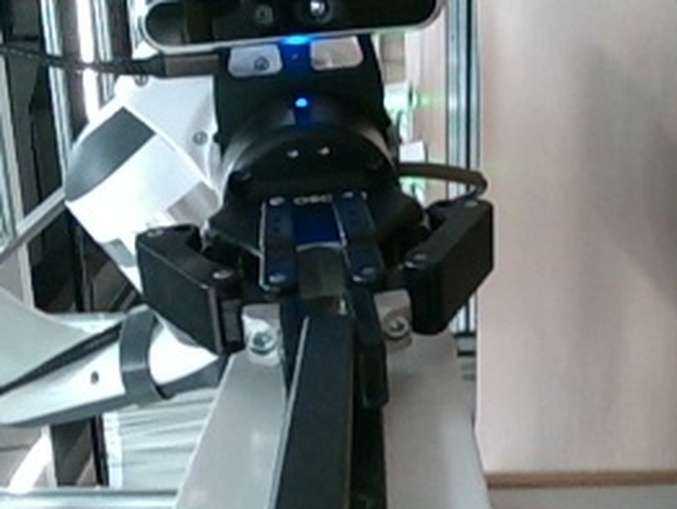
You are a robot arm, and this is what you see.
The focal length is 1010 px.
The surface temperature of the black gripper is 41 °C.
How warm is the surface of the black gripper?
41 °C

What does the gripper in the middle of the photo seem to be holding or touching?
It seems to be holding a long black bar-like object.

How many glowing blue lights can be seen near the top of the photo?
There are two glowing blue lights.

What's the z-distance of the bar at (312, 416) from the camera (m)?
Maybe 0.20 metres.

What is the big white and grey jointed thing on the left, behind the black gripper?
A robot arm

